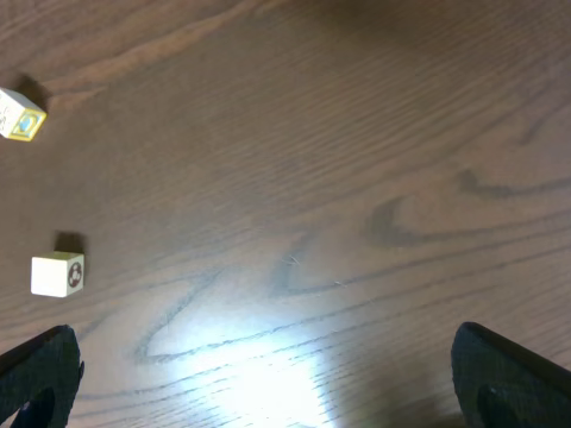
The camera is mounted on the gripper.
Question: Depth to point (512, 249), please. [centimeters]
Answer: About 31.5 centimeters.

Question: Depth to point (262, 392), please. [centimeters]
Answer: About 33.3 centimeters.

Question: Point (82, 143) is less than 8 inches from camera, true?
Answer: Nope.

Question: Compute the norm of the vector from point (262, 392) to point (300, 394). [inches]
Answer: About 1.3 inches.

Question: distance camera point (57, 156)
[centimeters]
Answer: About 32.3 centimeters.

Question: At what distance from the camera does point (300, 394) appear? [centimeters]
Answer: About 33.2 centimeters.

